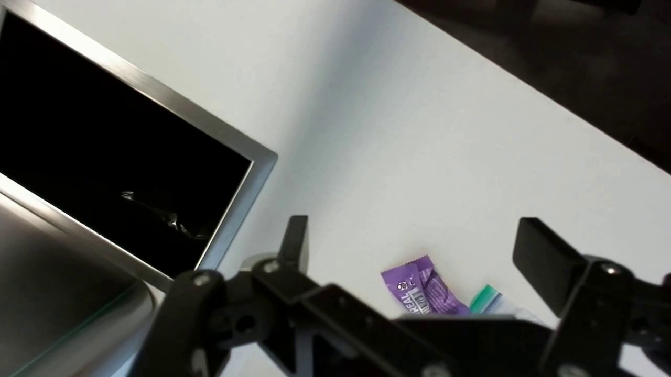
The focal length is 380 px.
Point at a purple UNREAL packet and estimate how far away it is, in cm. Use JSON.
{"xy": [413, 281], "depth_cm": 33.0}
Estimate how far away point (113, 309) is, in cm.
35.9
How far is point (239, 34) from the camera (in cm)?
31.4
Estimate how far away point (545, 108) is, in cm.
29.2
